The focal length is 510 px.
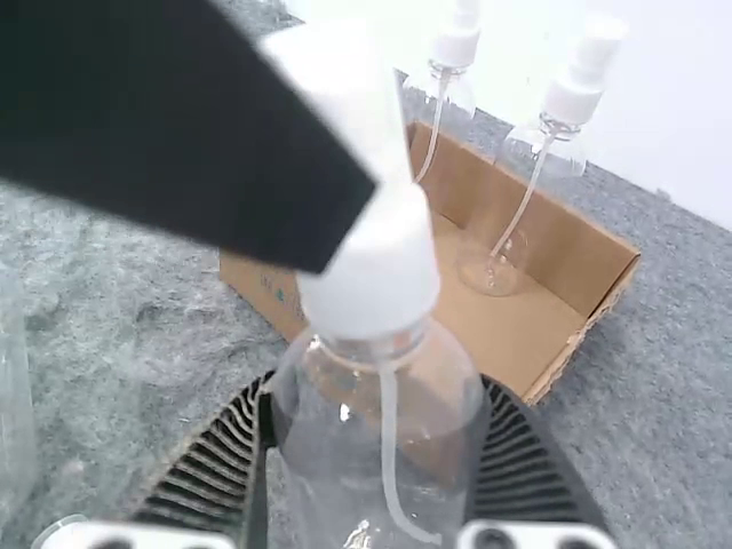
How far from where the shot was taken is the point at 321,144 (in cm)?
6.3

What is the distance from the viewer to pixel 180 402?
0.222 metres

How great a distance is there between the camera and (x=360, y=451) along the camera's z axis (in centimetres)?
9.7

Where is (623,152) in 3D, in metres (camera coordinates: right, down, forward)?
(0.205, -0.102, 0.431)

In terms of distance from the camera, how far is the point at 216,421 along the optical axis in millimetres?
101

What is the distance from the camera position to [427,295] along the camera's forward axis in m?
0.087

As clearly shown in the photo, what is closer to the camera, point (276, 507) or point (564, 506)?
point (564, 506)

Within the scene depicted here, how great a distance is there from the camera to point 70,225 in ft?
0.907

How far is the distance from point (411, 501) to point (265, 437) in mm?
31

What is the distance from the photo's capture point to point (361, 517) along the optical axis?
105mm

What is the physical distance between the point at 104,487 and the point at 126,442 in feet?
0.060

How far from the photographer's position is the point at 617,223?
1.276 ft

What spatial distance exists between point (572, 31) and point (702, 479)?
0.329 m

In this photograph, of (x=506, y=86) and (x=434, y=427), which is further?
(x=506, y=86)

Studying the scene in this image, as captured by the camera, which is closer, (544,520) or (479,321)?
(544,520)

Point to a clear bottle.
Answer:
[372,424]

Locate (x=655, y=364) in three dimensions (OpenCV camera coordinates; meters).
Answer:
(0.158, 0.051, 0.294)

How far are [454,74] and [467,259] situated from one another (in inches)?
4.37
